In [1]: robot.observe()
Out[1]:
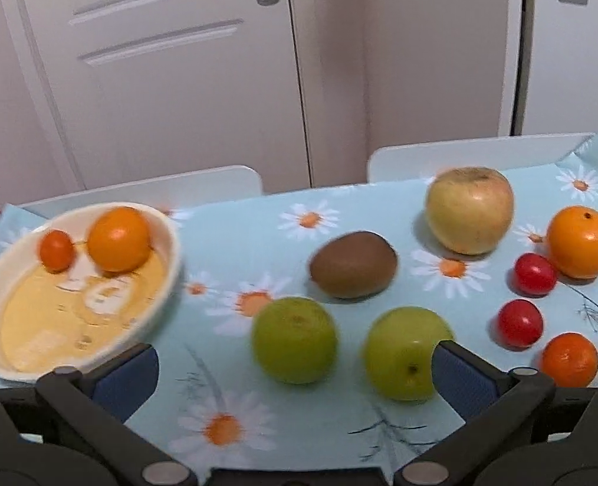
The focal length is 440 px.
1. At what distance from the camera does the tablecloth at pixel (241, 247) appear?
about 36.6 cm
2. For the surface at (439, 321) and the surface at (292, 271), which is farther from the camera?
the surface at (292, 271)
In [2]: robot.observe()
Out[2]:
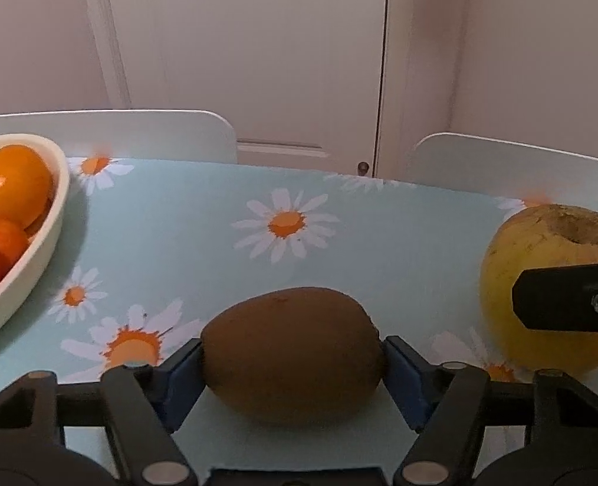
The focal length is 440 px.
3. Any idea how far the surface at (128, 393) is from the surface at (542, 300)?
about 11.2 cm
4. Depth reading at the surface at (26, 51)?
about 83.3 cm
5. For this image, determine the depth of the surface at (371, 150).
about 122.2 cm
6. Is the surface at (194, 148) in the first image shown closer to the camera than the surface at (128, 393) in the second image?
no
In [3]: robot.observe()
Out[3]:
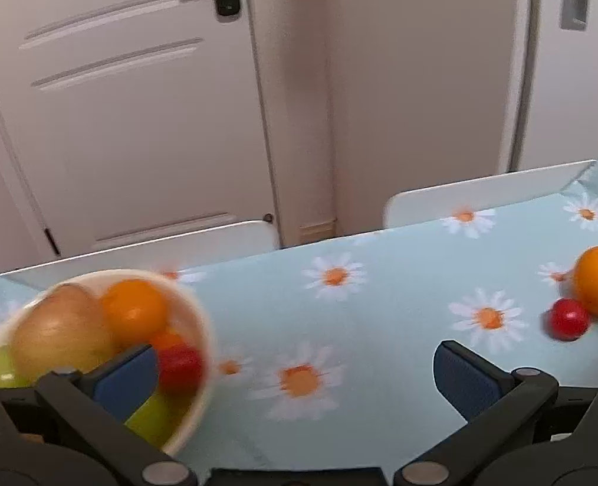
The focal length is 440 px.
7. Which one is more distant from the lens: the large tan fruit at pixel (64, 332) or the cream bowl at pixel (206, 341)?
the cream bowl
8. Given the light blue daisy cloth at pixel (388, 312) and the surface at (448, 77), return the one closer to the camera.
the light blue daisy cloth at pixel (388, 312)
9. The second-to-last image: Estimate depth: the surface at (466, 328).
about 17.9 cm
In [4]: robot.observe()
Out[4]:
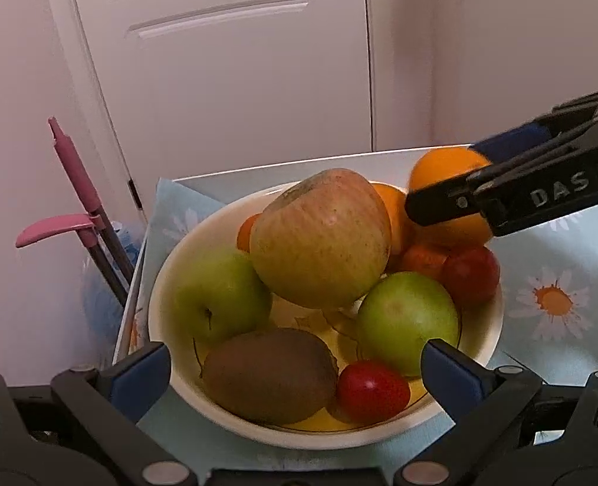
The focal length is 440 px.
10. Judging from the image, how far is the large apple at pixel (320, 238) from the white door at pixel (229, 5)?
about 101.0 cm
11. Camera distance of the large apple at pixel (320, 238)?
about 19.0 cm
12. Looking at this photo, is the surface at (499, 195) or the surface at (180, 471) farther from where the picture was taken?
the surface at (499, 195)
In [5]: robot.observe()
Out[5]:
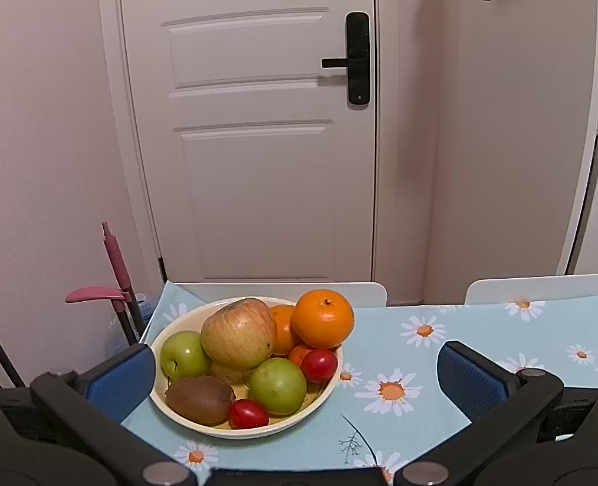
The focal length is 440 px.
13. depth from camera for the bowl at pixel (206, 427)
about 34.4 cm
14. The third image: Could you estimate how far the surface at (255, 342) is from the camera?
about 31.5 cm
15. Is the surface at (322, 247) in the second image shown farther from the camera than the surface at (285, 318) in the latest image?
no
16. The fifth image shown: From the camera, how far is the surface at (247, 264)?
about 152.8 cm
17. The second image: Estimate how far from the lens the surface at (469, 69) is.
about 87.1 cm
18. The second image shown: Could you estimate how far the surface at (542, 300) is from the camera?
about 11.3 cm
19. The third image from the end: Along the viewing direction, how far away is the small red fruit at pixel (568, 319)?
about 27.5 cm
